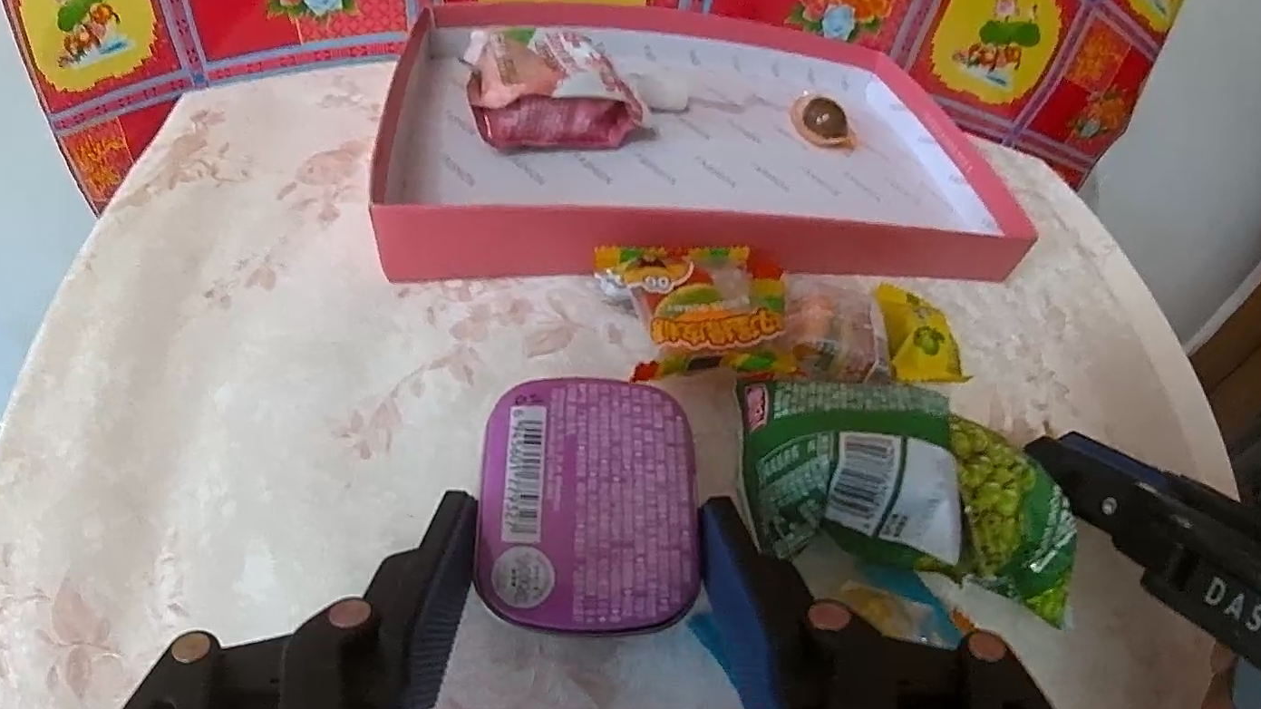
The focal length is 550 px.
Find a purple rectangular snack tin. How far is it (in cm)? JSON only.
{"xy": [588, 496], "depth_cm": 11.1}
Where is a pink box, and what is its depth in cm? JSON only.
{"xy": [911, 205], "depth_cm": 23.3}
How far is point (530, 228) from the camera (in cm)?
16.0
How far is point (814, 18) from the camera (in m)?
0.262
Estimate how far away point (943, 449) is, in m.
0.110
